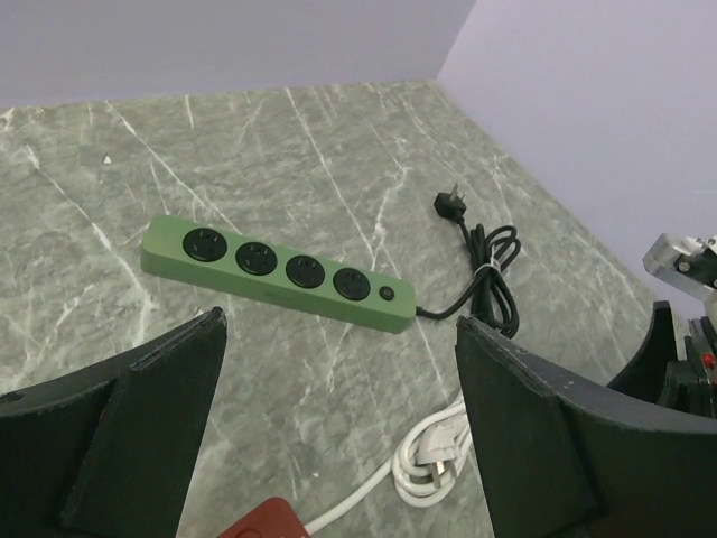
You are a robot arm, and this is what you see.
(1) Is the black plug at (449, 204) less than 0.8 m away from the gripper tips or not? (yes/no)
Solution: Yes.
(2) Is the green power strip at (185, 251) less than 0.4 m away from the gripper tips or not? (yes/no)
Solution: Yes.
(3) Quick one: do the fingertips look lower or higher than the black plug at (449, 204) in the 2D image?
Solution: Lower.
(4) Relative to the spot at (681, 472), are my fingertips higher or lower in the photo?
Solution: Higher.
